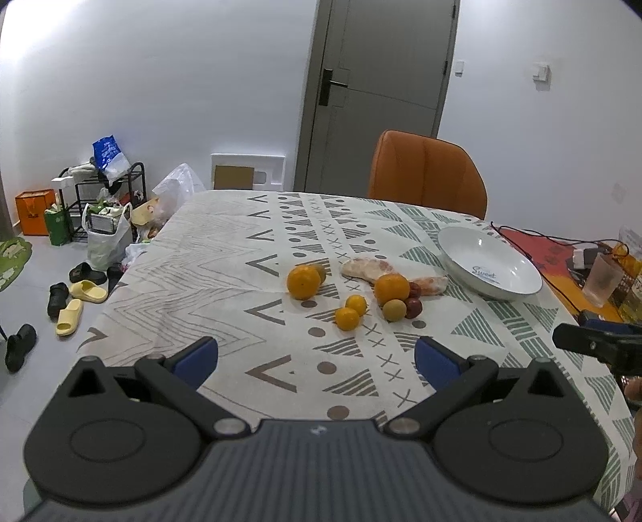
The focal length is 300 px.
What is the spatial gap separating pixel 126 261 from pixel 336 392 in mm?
1580

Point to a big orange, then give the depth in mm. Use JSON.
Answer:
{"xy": [303, 282], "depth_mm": 334}

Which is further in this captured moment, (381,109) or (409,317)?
(381,109)

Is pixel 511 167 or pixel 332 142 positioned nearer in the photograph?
pixel 511 167

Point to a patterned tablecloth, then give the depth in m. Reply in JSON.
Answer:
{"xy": [224, 257], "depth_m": 0.390}

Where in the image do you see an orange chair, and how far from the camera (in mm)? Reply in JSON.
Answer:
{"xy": [427, 179], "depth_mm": 939}

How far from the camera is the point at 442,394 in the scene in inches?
2.79

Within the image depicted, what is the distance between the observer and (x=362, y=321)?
0.330 meters

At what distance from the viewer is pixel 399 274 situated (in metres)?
0.386

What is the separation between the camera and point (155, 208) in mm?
1545

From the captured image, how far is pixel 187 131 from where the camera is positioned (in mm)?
1552

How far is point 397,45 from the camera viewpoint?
4.554 feet

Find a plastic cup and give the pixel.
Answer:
[602, 278]

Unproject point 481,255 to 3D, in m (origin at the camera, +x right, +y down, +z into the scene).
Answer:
(0.306, -0.023, 0.499)

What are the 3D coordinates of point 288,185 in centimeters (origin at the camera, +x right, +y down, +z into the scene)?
(-18.4, -51.5, 181.1)

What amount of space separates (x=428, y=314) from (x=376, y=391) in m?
0.145

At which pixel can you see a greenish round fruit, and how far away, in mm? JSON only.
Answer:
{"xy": [394, 309], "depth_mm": 328}

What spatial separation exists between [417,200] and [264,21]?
1367 mm

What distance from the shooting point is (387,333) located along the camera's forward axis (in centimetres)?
31.7

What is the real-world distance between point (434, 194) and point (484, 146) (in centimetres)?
67.7

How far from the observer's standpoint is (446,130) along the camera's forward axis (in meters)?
1.610

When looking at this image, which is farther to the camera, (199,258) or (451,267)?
(451,267)
